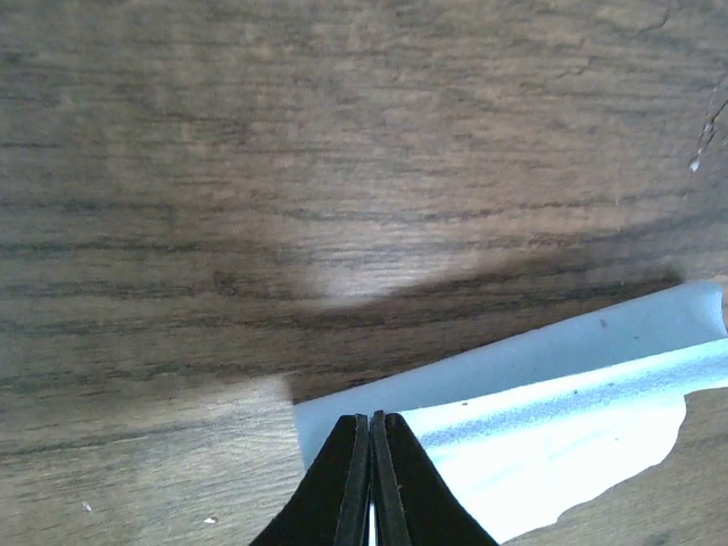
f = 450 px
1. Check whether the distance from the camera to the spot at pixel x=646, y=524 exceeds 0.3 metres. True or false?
False.
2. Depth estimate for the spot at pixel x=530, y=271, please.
0.127 metres.
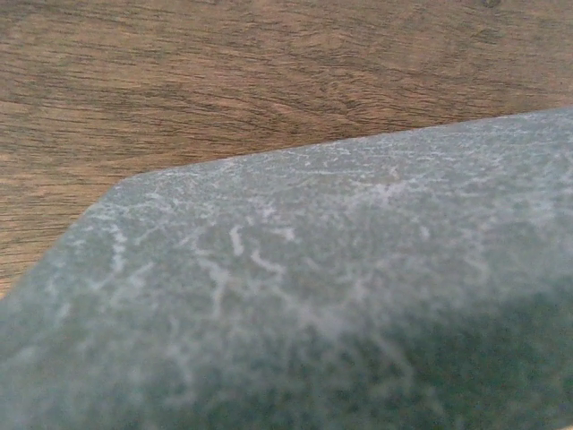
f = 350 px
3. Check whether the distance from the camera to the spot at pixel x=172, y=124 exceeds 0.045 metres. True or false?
True.
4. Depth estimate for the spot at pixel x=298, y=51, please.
0.097 metres.
